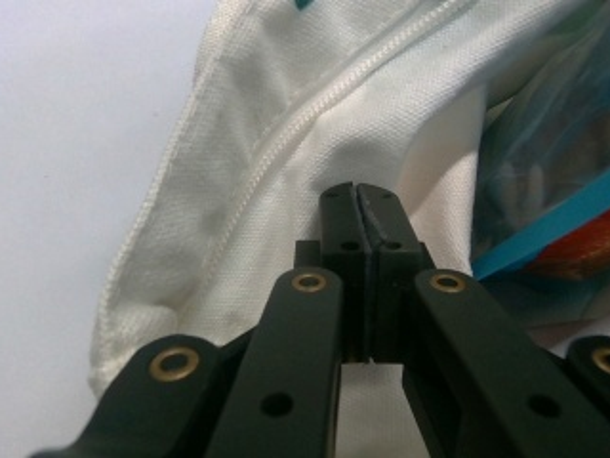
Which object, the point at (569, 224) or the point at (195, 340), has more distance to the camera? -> point at (569, 224)
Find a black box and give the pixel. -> Black box not found.
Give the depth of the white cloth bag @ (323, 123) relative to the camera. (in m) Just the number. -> 0.125
